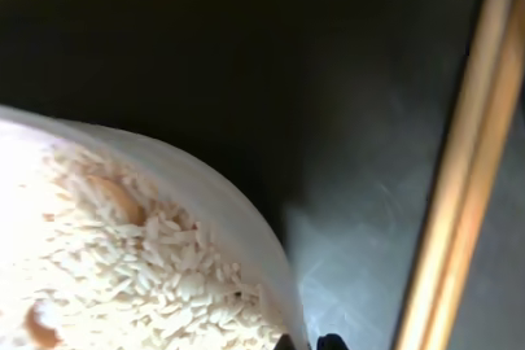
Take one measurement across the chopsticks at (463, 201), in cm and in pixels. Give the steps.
Physical span: about 1.8 cm
Endpoints: (430, 193), (487, 207)
Span in pixels = sqrt((487 - 430)^2 + (207 - 193)^2) = 59 px
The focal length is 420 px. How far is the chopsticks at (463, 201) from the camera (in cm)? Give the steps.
Distance = focal length * physical span / span in pixels = 420 * 1.8 / 59 = 12.8 cm
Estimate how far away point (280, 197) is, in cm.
12.0
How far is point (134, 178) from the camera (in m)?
0.10
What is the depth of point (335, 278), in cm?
13.0
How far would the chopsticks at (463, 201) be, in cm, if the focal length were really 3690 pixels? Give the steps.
Distance = focal length * physical span / span in pixels = 3690 * 1.8 / 59 = 112.6 cm
